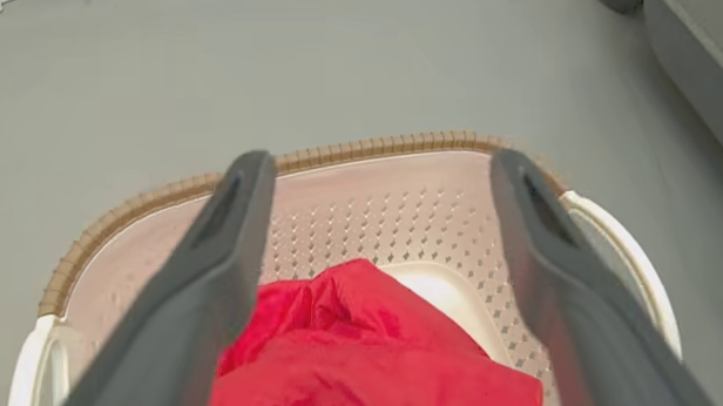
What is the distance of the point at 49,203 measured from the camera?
0.472 metres

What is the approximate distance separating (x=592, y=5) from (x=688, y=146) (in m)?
0.214

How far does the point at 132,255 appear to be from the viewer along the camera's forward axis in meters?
0.322

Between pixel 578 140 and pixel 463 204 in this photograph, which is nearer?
pixel 463 204

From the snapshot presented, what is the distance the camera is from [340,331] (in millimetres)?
353

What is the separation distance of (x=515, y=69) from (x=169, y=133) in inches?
13.92

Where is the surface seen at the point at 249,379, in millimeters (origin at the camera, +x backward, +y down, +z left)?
(-322, 93, 59)

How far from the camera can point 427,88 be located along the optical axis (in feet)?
1.868

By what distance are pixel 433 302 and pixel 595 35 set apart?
0.392 m

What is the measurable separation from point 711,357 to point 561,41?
35.4cm

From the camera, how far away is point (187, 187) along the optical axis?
312 millimetres

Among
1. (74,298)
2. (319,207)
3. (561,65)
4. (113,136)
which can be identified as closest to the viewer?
(74,298)

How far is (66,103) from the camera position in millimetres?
518

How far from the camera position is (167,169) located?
19.49 inches

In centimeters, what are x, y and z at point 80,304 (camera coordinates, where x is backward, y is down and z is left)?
(-29.7, 4.9, 13.8)

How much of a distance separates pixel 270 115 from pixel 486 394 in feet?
1.085

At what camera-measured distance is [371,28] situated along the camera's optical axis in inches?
23.69

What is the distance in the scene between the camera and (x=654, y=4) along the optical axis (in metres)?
0.522

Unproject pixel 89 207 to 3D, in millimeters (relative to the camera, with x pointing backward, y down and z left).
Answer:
(-473, 2, 217)

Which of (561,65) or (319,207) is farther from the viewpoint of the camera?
(561,65)

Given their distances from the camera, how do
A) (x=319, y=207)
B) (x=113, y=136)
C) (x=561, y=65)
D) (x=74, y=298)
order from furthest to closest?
(x=561, y=65)
(x=113, y=136)
(x=319, y=207)
(x=74, y=298)

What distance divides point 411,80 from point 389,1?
118 mm
